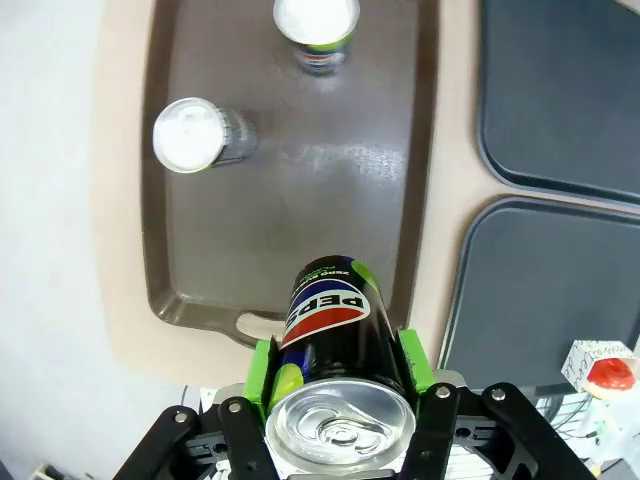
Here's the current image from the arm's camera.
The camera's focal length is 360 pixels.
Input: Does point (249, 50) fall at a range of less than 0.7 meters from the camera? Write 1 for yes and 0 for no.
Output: 1
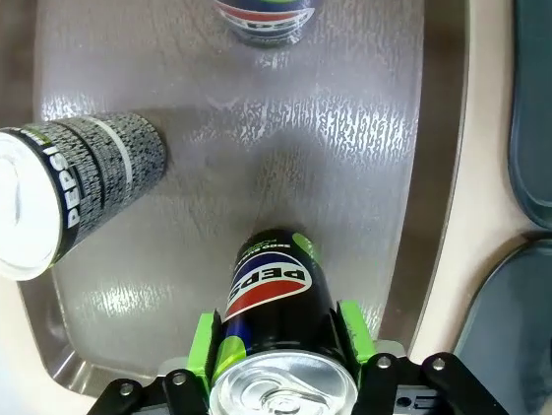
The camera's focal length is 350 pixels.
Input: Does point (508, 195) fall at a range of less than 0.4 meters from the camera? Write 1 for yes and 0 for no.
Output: 1
